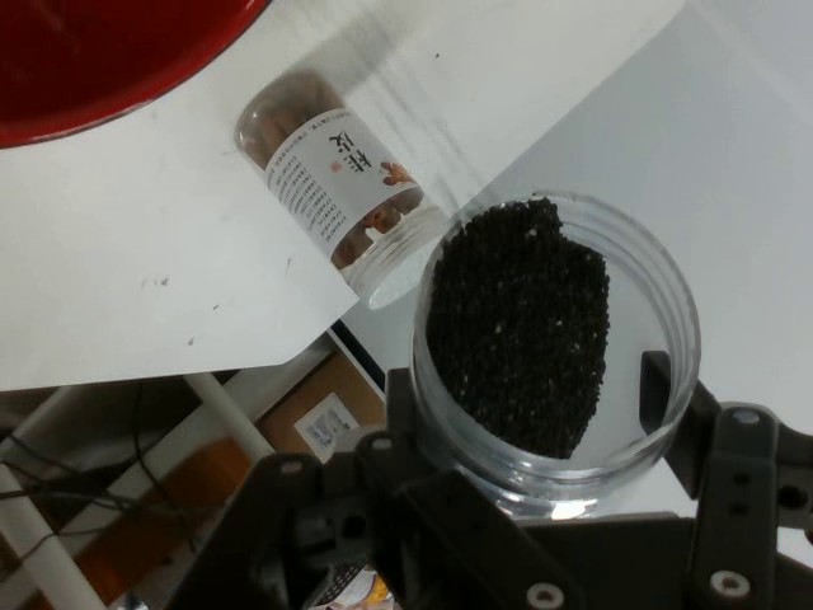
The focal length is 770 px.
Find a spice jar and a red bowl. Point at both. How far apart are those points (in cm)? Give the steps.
Spice jar: pixel (334, 177), depth ≈ 38.5 cm
Red bowl: pixel (83, 62), depth ≈ 23.1 cm
Difference across the image ≈ 6.0 cm
Depth difference = 38.5 - 23.1 = 15.4 cm
Straight-line distance = √(difference across the image² + depth difference²) = √(6.0² + 15.4²) = 16.5 cm
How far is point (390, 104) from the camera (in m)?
0.516
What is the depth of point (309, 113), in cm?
39.4
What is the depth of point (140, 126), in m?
0.354
